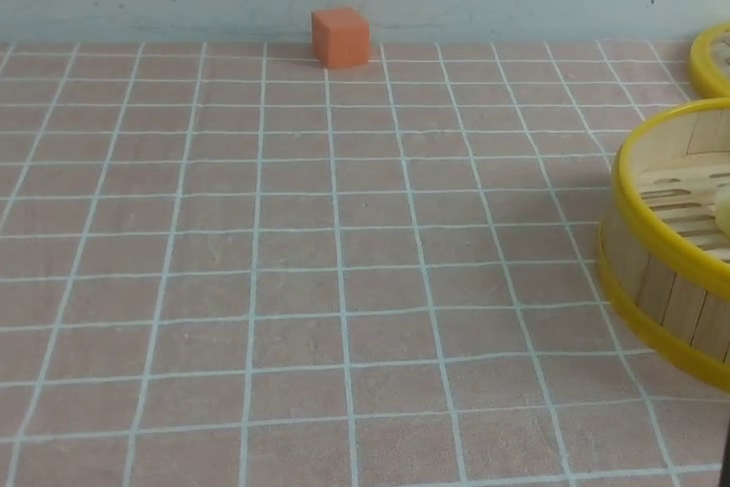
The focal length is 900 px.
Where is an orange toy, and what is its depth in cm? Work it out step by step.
Position in the image: (341, 31)
Edges: (339, 7), (342, 67)
Size in the image = √((342 - 339)² + (67 - 7)²) = 60 px
Physical size ≈ 4.7 cm
Depth = focal length · physical size / size in the image = 900 · 4.7 / 60 = 70.5 cm
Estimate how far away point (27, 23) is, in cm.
68.1
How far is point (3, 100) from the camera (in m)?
0.63
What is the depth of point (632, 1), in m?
0.78
